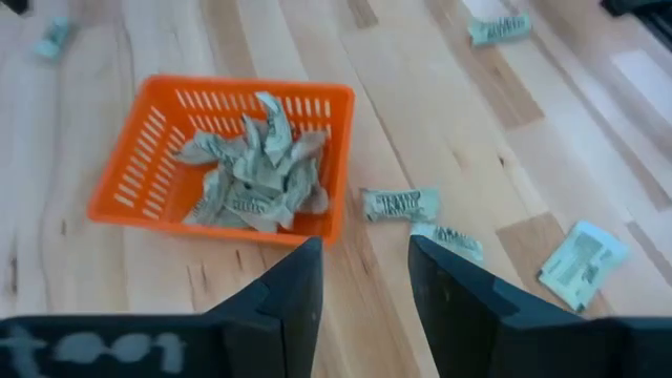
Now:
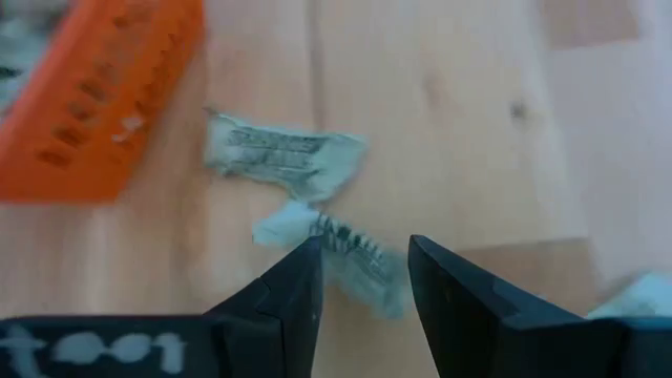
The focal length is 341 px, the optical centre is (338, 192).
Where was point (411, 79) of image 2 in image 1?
[447, 155]
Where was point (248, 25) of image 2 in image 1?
[357, 143]
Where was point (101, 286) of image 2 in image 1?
[329, 289]
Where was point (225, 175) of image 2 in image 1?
[376, 220]
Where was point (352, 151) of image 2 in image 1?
[435, 195]
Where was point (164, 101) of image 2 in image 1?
[331, 189]
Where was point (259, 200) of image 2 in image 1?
[395, 228]
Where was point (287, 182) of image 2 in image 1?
[409, 215]
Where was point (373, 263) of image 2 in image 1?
[465, 242]
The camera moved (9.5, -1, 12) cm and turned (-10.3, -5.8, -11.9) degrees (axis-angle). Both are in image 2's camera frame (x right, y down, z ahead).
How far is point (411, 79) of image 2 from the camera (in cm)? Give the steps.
Same point in image 1: (447, 155)
Lens distortion: small
With the camera's turn undone = (447, 155) rotated by (10.3, 5.8, 11.9) degrees = (503, 118)
Disparity in x = 503 - 411 = 92 px
Pixels from centre = 503 - 338 = 165 px
Depth = (focal length * move right - pixels from centre * move ahead) / disparity = (341 * 9.5 - 165 * 12) / 92 = (3239.5 - 1980) / 92 = 1259.5 / 92 = 13.7 cm
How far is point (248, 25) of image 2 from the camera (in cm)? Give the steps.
Same point in image 1: (357, 143)
Lens distortion: small
With the camera's turn undone = (357, 143) rotated by (10.3, 5.8, 11.9) degrees = (410, 86)
Disparity in x = 410 - 248 = 162 px
Pixels from centre = 410 - 338 = 72 px
Depth = (focal length * move right - pixels from centre * move ahead) / disparity = (341 * 9.5 - 72 * 12) / 162 = (3239.5 - 864) / 162 = 2375.5 / 162 = 14.7 cm
